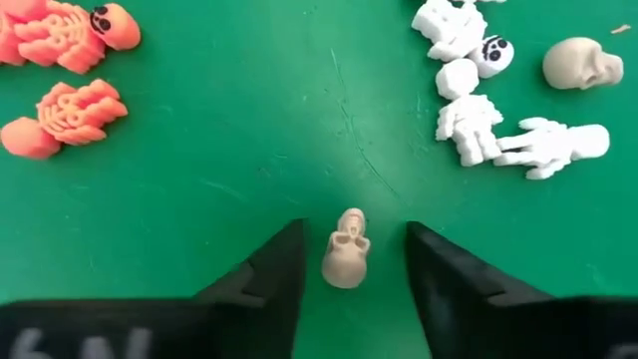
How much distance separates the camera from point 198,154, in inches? 4.4 in
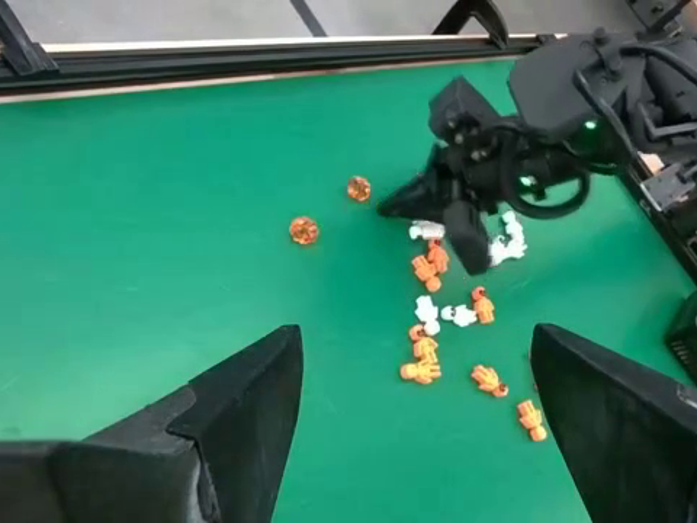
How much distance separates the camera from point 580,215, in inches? 23.4 in
